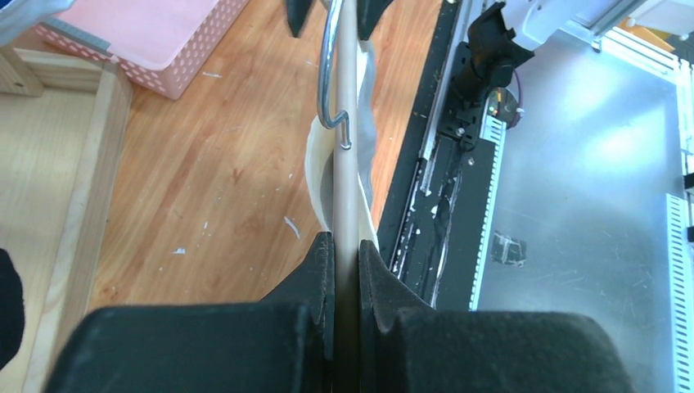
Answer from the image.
**How much is the distance from pixel (25, 345) to the bar at (347, 164) (cm)?**
42.3

**Judging from the image, how far is pixel (24, 287) from pixel (307, 229) (cm)?**
30.7

**the depth at the bar at (347, 164) (cm)?**
14.4

**For this image, determine the depth of pixel (237, 121). Give it in cm.**
48.9

**Tell me the distance from the viewpoint to pixel (24, 287). Give it in cm.**
36.9

**Say the depth of pixel (74, 209). Give it in cm.**
36.0

**Has pixel (307, 229) got more than 110 cm of space between it and the camera?**
no

**Check which of pixel (439, 268) and pixel (678, 155) is farther from the camera.**
pixel (678, 155)

